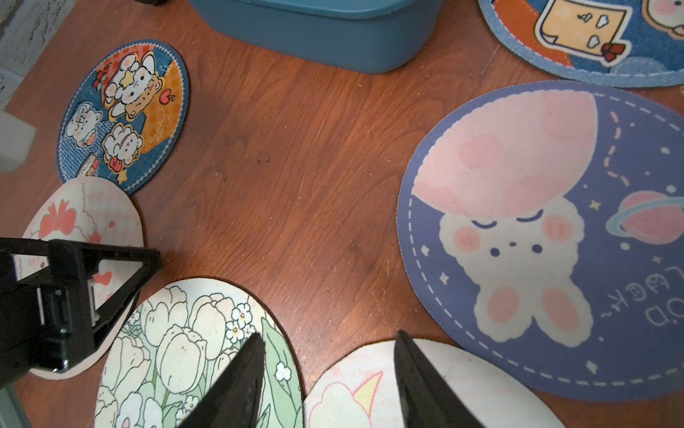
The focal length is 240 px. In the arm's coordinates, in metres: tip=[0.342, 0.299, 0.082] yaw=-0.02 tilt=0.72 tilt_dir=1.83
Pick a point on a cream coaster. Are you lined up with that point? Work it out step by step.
Cream coaster: at (344, 403)
Going straight down, the gripper lands at: (357, 315)
Gap right in the image: about -0.009 m
Gap up in the image: about -0.049 m
Image right, in the arm's axes = (cos(yaw), sin(yaw)) = (cos(-0.02), sin(-0.02)) = (1.000, -0.020)
Image up, in the arm's axes = (-sin(yaw), cos(yaw)) = (0.020, 1.000)
Move = gap right * image right + gap up * image up = -0.009 * (1.000, -0.020) + (-0.049) * (0.020, 1.000) = (-0.010, -0.049) m
New position = tip + move = (0.342, 0.299) + (-0.010, -0.049) = (0.332, 0.250) m
Distance to move = sqrt((-0.010)^2 + (-0.049)^2) = 0.050 m
Lined up (within 0.02 m)? 0.050 >= 0.02, so no
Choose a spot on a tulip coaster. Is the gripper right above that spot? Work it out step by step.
Tulip coaster: at (177, 352)
Going straight down, the gripper lands at: (357, 315)
Gap right in the image: about -0.142 m
Gap up in the image: about -0.032 m
Image right, in the arm's axes = (cos(yaw), sin(yaw)) = (cos(-0.02), sin(-0.02)) = (1.000, -0.020)
Image up, in the arm's axes = (-sin(yaw), cos(yaw)) = (0.020, 1.000)
Move = gap right * image right + gap up * image up = -0.142 * (1.000, -0.020) + (-0.032) * (0.020, 1.000) = (-0.143, -0.029) m
New position = tip + move = (0.342, 0.299) + (-0.143, -0.029) = (0.199, 0.270) m
Distance to move = sqrt((-0.143)^2 + (-0.029)^2) = 0.146 m
Lined up (within 0.02 m)? 0.146 >= 0.02, so no
